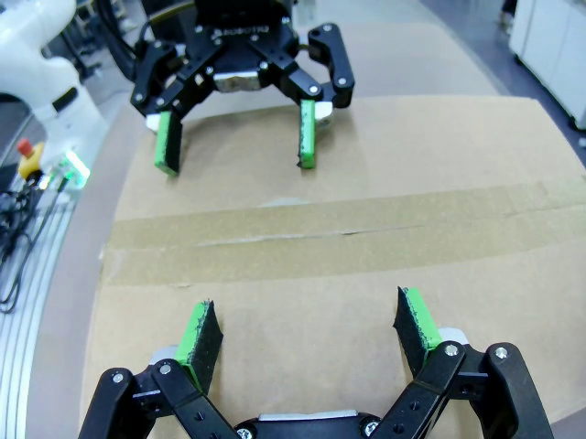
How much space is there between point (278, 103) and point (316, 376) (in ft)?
1.21

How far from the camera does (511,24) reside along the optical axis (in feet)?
7.03

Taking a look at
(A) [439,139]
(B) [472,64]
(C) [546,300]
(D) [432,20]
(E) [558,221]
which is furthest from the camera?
(D) [432,20]

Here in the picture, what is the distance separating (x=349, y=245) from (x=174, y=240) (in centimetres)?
10.3

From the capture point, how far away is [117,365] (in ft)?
0.49

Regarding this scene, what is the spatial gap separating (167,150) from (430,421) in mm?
205

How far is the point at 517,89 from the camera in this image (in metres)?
1.80

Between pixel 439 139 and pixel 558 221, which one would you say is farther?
pixel 439 139

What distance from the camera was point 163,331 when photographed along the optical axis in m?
0.16

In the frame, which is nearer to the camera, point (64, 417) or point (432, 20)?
point (64, 417)

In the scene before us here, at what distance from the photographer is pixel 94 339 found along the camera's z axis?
0.16 metres

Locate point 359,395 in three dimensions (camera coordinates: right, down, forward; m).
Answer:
(0.030, 0.075, 0.134)

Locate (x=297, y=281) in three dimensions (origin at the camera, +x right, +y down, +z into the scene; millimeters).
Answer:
(2, 28, 171)

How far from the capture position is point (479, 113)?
232 millimetres

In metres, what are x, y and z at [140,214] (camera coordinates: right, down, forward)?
(-0.102, -0.008, 0.208)

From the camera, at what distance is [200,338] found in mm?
116

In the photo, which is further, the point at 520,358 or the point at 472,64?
the point at 472,64

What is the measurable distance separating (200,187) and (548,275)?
224 millimetres

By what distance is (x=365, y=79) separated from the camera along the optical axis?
45.0 centimetres

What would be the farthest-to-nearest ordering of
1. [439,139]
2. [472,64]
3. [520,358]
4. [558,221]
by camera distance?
[472,64], [439,139], [558,221], [520,358]

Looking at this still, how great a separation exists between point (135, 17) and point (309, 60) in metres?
4.00

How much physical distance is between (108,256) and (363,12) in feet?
10.29

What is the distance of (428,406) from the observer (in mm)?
71
